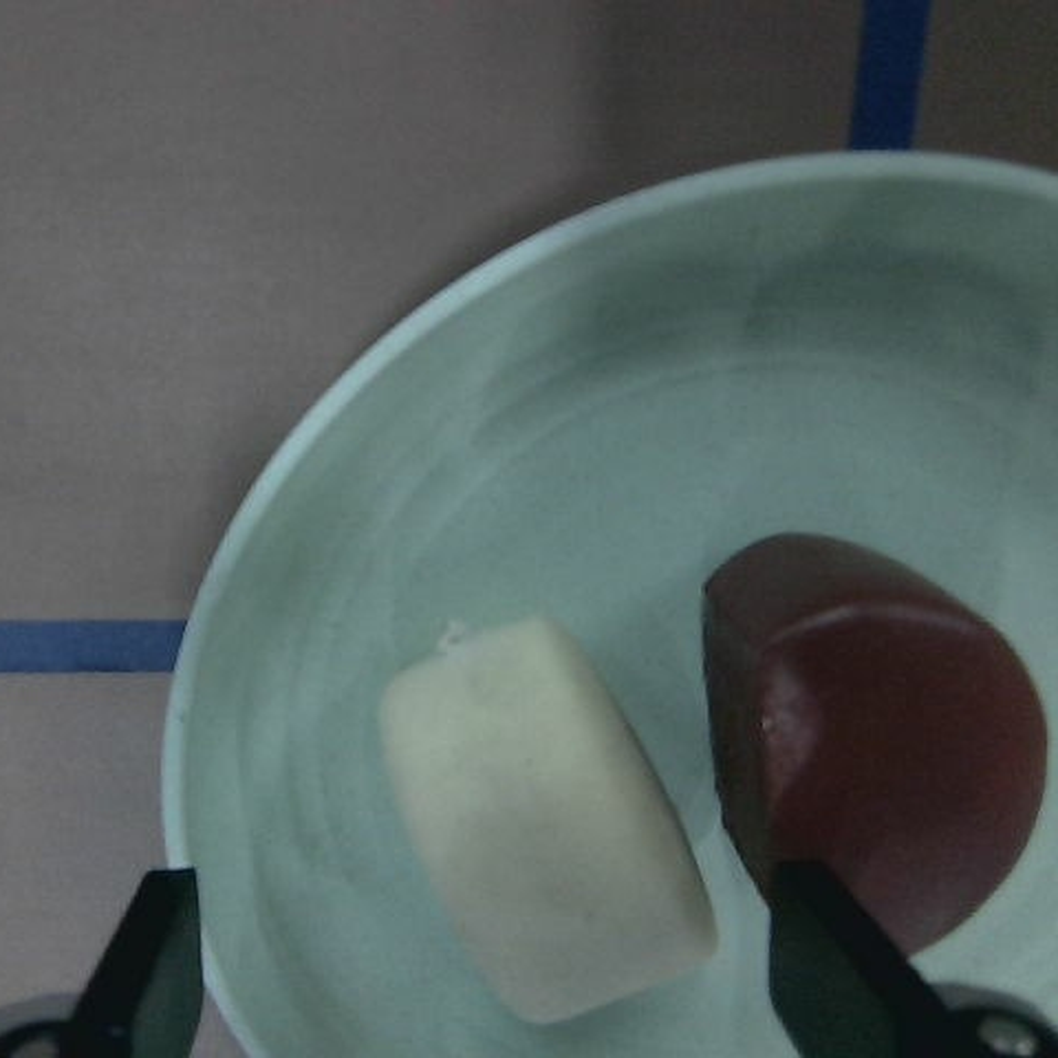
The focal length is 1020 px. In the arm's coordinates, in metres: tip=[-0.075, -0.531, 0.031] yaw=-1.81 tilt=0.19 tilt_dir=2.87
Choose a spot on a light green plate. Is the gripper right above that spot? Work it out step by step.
Light green plate: pixel (838, 342)
Going straight down, the gripper lands at: (478, 888)
Offset right in the image: about 0.057 m
Offset up in the image: about 0.084 m
Image right, in the arm's axes = (cos(yaw), sin(yaw)) = (cos(-1.81), sin(-1.81)) = (-0.237, -0.972)
Image up, in the arm's axes = (-sin(yaw), cos(yaw)) = (0.972, -0.237)
Move = offset right * image right + offset up * image up = 0.057 * (-0.237, -0.972) + 0.084 * (0.972, -0.237) = (0.068, -0.075) m
Goal = tip + move = (-0.075, -0.531) + (0.068, -0.075) = (-0.007, -0.606) m
Length of the move = sqrt(0.068^2 + (-0.075)^2) = 0.101 m
Lined up (within 0.02 m)? 0.101 >= 0.02, so no
